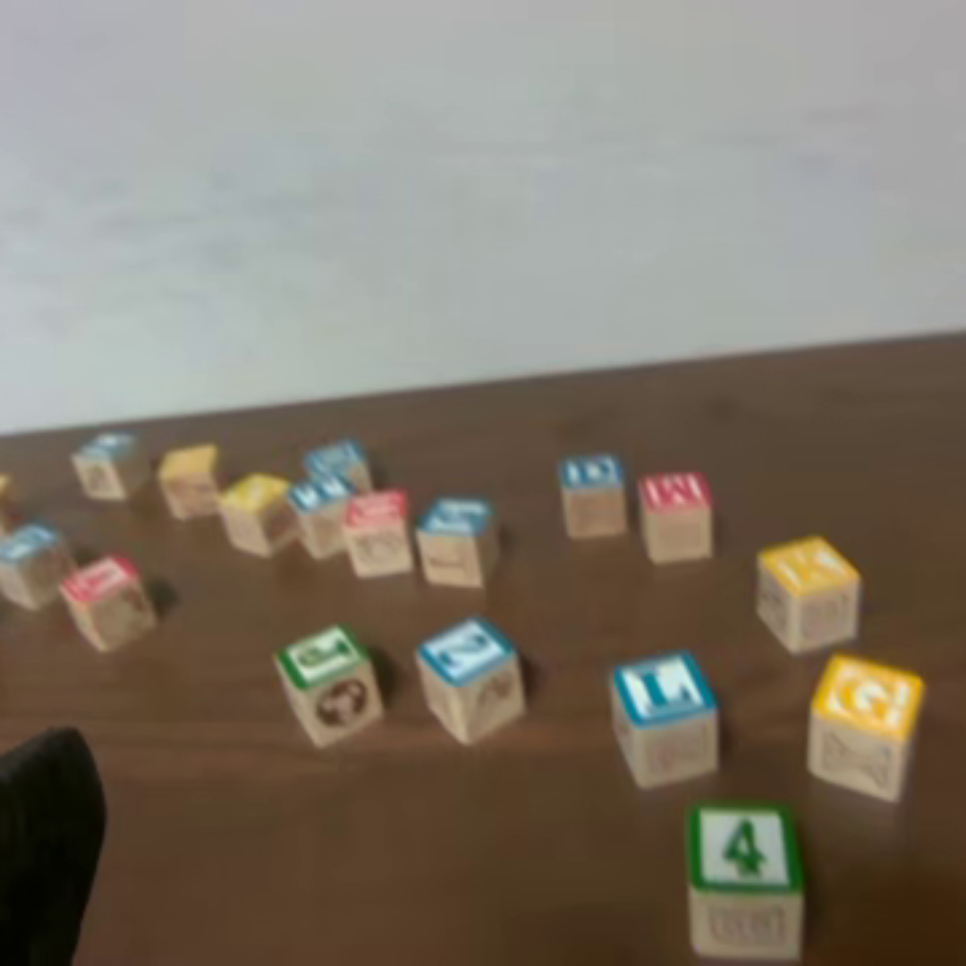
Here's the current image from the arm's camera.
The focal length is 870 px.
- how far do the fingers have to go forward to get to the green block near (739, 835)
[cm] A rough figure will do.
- 11 centimetres
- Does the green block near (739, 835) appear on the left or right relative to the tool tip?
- Right
